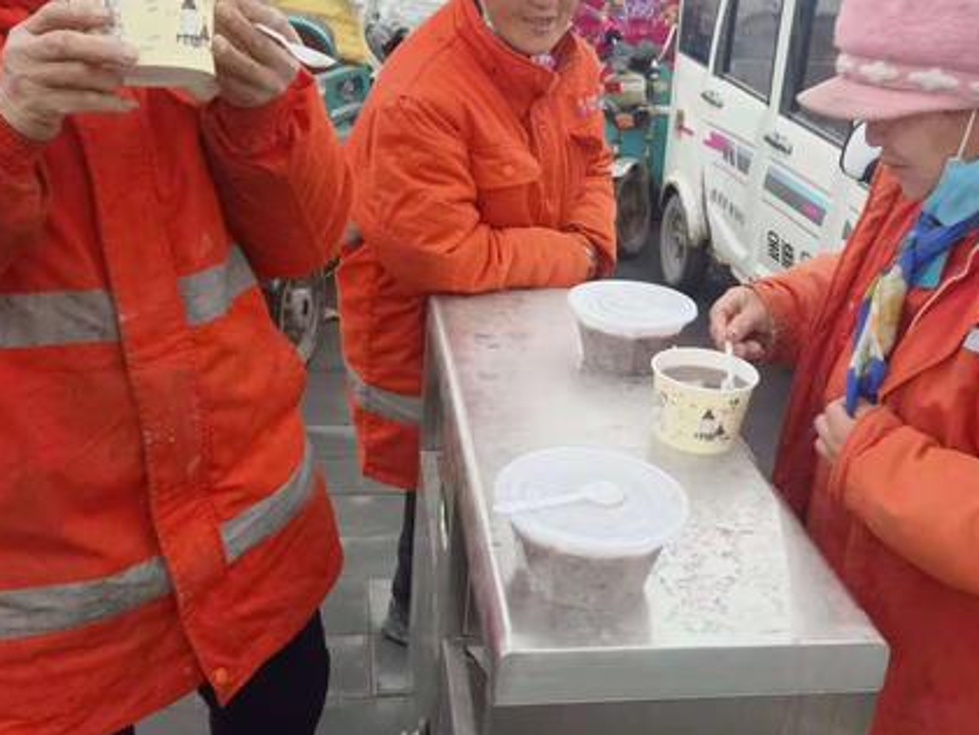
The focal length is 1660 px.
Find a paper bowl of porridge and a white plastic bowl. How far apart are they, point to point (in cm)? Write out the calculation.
Paper bowl of porridge: at (154, 10), depth ≈ 135.1 cm
White plastic bowl: at (591, 529), depth ≈ 130.6 cm
Offset in the image plane ≈ 54.8 cm
Depth offset = 135.1 − 130.6 = 4.5 cm
Distance = √(offset in the image plane² + depth offset²) = √(54.8² + 4.5²) = 55.0 cm
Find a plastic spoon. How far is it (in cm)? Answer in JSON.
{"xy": [573, 496], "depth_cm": 133.5}
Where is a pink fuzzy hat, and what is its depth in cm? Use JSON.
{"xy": [959, 24], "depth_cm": 139.6}
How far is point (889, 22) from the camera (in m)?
1.435
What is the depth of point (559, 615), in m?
1.286
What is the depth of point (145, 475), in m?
1.588
